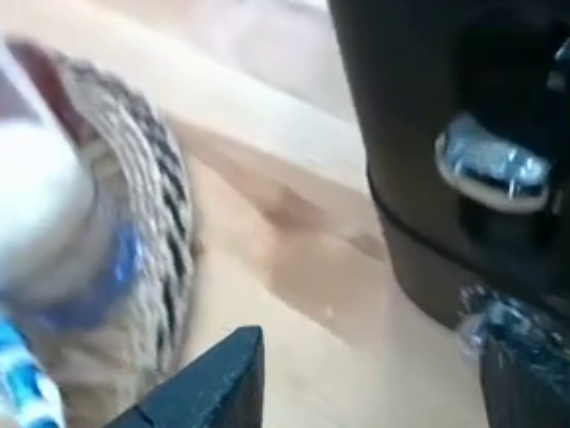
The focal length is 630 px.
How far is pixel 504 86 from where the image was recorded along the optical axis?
0.375 ft

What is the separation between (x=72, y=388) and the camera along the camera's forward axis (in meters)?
0.26

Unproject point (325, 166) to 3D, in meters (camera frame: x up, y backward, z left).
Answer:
(0.021, -0.290, -0.019)

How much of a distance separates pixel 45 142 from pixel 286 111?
127mm

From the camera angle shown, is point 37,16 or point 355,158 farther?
point 37,16

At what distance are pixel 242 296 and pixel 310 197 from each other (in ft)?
0.18

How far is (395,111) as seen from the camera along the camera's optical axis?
5.70 inches

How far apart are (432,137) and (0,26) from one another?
38.6cm

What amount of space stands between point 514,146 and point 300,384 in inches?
5.93

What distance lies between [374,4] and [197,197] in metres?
0.19

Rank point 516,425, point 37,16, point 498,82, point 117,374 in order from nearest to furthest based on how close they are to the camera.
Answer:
point 516,425, point 498,82, point 117,374, point 37,16

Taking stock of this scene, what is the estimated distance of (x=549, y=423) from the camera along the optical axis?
7.8 cm

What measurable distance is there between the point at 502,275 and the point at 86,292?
16.8cm

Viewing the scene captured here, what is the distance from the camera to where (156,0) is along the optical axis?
1.313 ft

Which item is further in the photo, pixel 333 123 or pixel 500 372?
pixel 333 123

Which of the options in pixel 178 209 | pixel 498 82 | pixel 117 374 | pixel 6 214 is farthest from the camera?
pixel 178 209

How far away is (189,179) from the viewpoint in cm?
30.9

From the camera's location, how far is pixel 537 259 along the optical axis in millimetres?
152

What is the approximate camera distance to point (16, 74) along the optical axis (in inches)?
8.17

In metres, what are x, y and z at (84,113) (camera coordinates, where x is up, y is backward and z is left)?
(0.054, -0.355, 0.108)

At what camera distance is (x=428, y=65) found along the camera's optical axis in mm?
124

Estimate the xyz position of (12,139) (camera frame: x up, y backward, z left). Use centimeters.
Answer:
(2.3, -20.6, 8.5)

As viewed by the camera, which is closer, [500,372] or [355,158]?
[500,372]
